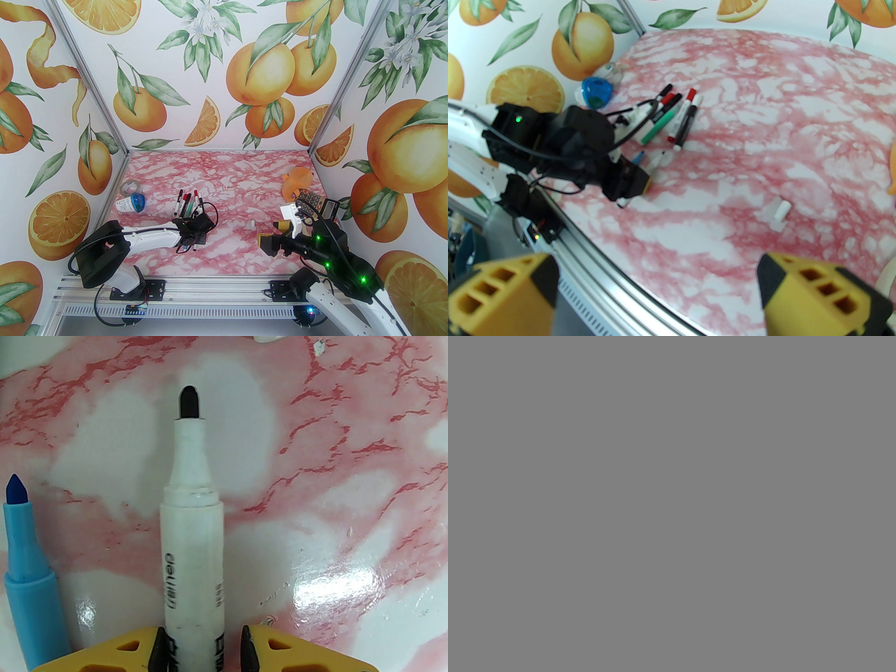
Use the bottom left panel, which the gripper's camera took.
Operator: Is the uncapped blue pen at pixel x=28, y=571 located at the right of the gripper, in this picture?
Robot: No
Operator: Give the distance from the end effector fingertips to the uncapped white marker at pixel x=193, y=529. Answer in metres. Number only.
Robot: 0.035
